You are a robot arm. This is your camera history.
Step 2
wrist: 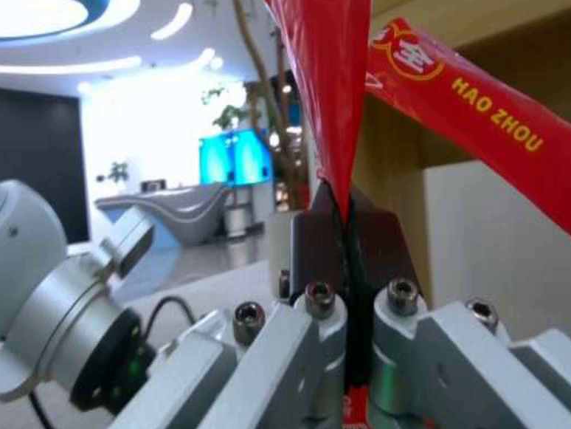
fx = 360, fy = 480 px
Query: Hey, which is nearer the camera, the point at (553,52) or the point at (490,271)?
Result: The nearer to the camera, of the point at (553,52) and the point at (490,271), is the point at (553,52).
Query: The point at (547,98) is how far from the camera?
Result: The camera sees the point at (547,98) at a depth of 725 millimetres.
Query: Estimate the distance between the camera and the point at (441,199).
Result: The point at (441,199) has a depth from the camera of 1194 millimetres.
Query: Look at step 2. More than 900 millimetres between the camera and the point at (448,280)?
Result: Yes
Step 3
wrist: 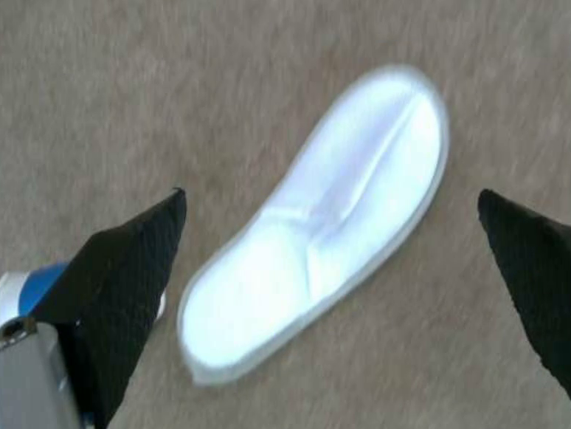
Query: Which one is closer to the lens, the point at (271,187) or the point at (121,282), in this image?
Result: The nearer to the camera, of the point at (271,187) and the point at (121,282), is the point at (121,282).
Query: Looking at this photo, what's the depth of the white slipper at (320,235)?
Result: The distance from the camera to the white slipper at (320,235) is 325 millimetres.
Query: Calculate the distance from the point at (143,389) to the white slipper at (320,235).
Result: Measured in 3D, the distance from the point at (143,389) to the white slipper at (320,235) is 219 millimetres.
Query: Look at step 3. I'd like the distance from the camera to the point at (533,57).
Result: From the lens, the point at (533,57) is about 325 millimetres away.
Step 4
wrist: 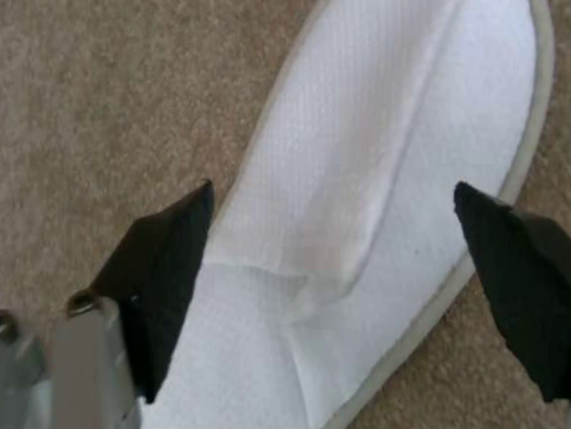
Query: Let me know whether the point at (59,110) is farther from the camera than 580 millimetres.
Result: No
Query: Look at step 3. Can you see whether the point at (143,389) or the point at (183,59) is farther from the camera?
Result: Ranking the point at (143,389) and the point at (183,59) by depth, the farther comes out as the point at (183,59).
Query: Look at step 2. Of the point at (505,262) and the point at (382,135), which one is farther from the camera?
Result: Comparing how far the point at (382,135) and the point at (505,262) are from the camera, the farther is the point at (505,262).
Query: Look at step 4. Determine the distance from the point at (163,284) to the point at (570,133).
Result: The direct distance between the point at (163,284) and the point at (570,133) works out to 179 millimetres.
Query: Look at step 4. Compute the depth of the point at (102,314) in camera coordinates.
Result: The range from the camera to the point at (102,314) is 78 millimetres.
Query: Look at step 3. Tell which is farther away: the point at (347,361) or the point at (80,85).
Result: Ranking the point at (347,361) and the point at (80,85) by depth, the farther comes out as the point at (80,85).
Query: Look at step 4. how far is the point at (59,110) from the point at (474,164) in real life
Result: The direct distance between the point at (474,164) and the point at (59,110) works out to 277 millimetres.
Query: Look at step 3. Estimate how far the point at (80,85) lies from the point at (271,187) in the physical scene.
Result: The vector from the point at (271,187) to the point at (80,85) has a length of 299 millimetres.
